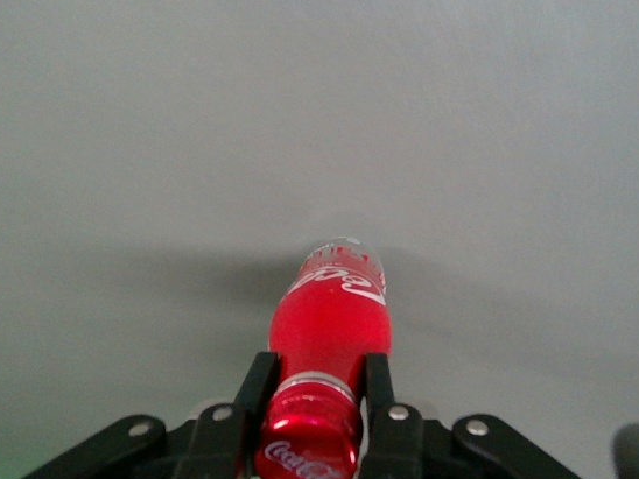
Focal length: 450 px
**Question:** Given pixel (463, 325) and pixel (285, 360), return the one farther from the camera.
**Answer:** Pixel (463, 325)

**Question:** Given the bottle at pixel (330, 330) and pixel (534, 272), return the one farther from the camera.
**Answer:** Pixel (534, 272)

**Question:** Given pixel (37, 40) and pixel (308, 321), return the one farther from the camera.
**Answer:** Pixel (37, 40)

**Question:** At what distance from the camera does pixel (208, 256) appear?
**Answer:** 13.5 inches

**Question:** Based on this photo, what's the distance between the bottle at pixel (330, 330) and pixel (463, 325)?
**Answer:** 8.5 inches

**Question:** Give an estimate of the distance between pixel (308, 321) and pixel (570, 159).
**Answer:** 9.5 inches

**Question:** From the camera, how far is pixel (570, 159)?
**Answer:** 11.8 inches

**Question:** Give an estimate of the distance between pixel (285, 360) and pixel (534, 272).
**Answer:** 9.7 inches

